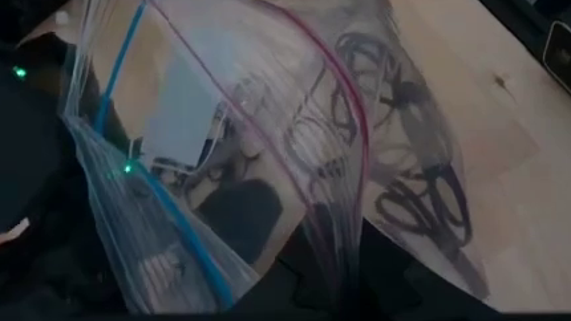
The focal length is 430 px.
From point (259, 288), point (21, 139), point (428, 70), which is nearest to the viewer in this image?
point (259, 288)

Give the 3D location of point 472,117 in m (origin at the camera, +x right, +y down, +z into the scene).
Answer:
(0.114, -0.026, 0.259)

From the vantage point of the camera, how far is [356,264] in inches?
3.11

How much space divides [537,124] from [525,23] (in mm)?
68

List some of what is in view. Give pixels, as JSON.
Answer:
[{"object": "clear zip bag", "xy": [268, 133]}]

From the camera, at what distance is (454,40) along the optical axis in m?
0.279

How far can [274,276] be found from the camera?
69mm

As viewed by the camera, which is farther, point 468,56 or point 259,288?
point 468,56

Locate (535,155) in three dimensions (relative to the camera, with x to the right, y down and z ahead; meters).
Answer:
(0.141, -0.003, 0.236)

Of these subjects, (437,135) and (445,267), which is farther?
(437,135)

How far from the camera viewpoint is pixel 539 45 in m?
0.252

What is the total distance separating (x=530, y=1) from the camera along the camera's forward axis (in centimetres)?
26.3

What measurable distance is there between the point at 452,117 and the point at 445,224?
0.069 m

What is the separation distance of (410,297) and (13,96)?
160 millimetres

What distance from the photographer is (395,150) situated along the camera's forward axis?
250 millimetres

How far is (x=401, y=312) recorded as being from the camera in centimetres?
6.0

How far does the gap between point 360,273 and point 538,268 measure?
190mm

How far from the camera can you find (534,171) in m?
0.234
